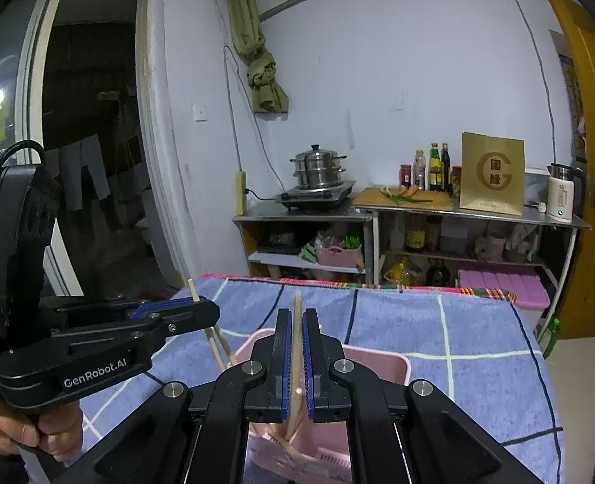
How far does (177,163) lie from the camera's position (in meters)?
1.041

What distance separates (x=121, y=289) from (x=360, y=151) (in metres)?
2.575

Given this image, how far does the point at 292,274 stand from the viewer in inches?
61.62

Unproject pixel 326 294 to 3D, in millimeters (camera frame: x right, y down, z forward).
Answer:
(59, 105, 501)

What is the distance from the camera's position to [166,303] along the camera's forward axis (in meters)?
0.149

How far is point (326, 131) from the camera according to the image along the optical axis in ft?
4.775

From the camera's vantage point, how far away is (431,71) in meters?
1.025

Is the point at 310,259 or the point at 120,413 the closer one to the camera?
the point at 120,413

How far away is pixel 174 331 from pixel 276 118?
1674 mm

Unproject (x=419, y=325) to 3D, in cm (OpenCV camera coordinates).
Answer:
(21.0, 14.1, 38.1)

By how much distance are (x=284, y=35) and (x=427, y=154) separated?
1.201 metres

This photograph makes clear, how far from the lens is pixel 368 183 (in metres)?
1.454

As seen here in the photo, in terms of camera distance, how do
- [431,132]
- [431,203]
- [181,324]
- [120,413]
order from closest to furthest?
[181,324]
[120,413]
[431,203]
[431,132]

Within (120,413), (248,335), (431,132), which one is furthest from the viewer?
(431,132)

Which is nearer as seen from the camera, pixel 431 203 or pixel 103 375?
pixel 103 375

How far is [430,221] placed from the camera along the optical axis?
4.084ft

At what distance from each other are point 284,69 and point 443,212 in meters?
1.318

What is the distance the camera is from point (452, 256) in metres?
1.191

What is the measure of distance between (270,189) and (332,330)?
1344mm

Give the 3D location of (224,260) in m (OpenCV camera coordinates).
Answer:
(-0.396, 0.099, 1.344)

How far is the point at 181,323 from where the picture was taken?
0.457ft

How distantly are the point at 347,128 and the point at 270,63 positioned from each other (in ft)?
2.125

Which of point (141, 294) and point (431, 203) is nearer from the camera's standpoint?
point (431, 203)
